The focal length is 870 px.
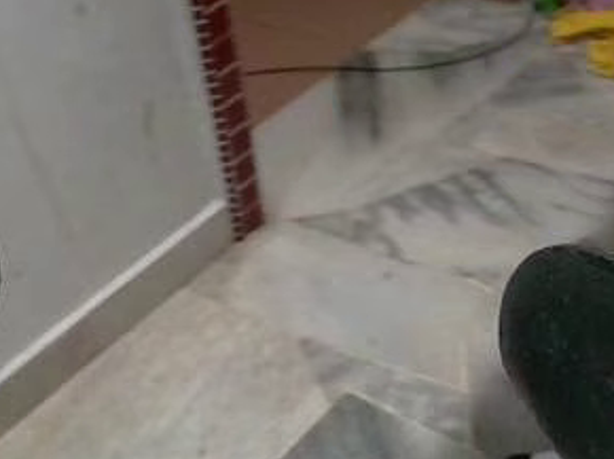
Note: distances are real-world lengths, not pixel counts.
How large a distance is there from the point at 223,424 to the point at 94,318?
0.235 metres

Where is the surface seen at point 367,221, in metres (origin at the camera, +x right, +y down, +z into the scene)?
(0.088, -0.014, 1.351)

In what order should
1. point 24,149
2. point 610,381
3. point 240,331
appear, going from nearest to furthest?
point 610,381 < point 24,149 < point 240,331

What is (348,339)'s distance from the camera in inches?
46.01

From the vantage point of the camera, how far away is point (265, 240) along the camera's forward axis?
1.339m

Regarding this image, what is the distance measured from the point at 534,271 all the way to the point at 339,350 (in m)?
1.063

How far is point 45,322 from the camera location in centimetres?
110.0

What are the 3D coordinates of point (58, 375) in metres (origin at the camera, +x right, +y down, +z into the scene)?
(-0.338, 0.198, 1.131)

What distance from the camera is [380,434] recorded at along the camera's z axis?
3.454 ft

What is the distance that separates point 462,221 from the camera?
4.361 feet

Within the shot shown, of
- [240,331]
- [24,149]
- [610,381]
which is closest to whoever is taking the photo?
[610,381]

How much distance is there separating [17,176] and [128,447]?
1.198 ft

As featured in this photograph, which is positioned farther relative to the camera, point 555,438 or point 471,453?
point 471,453

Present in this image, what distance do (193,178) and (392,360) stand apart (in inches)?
14.94

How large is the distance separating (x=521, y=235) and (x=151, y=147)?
21.81 inches

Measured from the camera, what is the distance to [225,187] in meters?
1.285

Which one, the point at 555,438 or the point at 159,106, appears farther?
the point at 159,106

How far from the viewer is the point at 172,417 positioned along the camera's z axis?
3.580 ft

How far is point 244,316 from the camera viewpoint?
1.219 m

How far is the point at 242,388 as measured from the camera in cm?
112.0

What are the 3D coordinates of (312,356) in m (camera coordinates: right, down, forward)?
(0.003, 0.168, 1.151)

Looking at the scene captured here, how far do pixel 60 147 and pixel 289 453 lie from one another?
18.30 inches

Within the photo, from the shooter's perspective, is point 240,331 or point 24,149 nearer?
point 24,149
